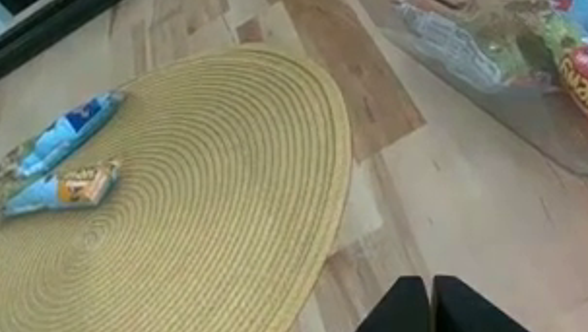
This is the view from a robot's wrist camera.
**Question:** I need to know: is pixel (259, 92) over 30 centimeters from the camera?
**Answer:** yes

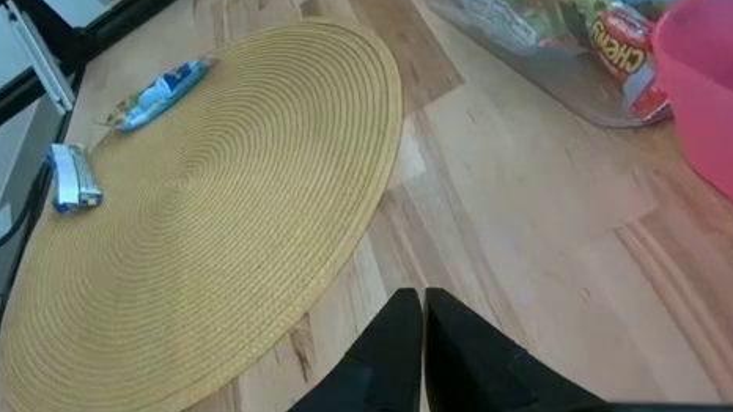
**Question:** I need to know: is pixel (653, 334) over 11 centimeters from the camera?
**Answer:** yes

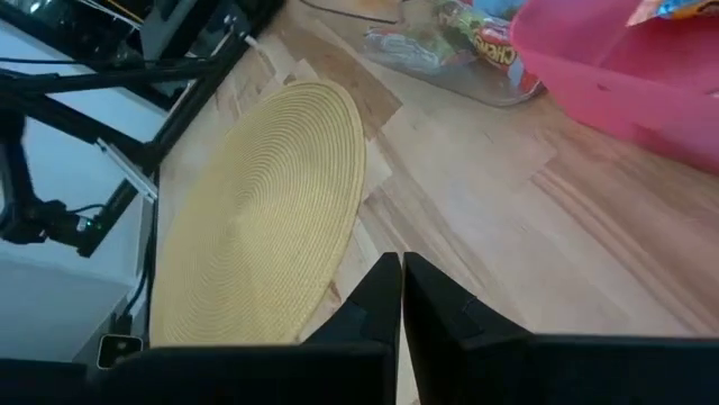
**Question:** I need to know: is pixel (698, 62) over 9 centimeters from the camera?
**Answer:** yes

